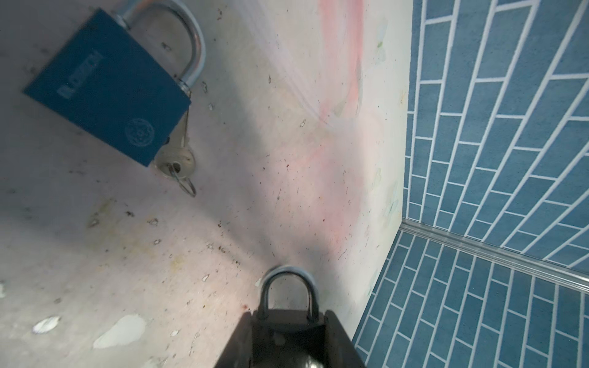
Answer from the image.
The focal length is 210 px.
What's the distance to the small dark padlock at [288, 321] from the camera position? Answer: It's about 8.7 cm away.
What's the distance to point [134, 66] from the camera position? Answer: It's about 7.5 cm away.
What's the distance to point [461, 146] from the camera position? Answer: It's about 43.8 cm away.
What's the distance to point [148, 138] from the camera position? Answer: It's about 8.5 cm away.
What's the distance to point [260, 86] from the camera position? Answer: It's about 13.5 cm away.
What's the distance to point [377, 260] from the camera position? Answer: It's about 56.5 cm away.
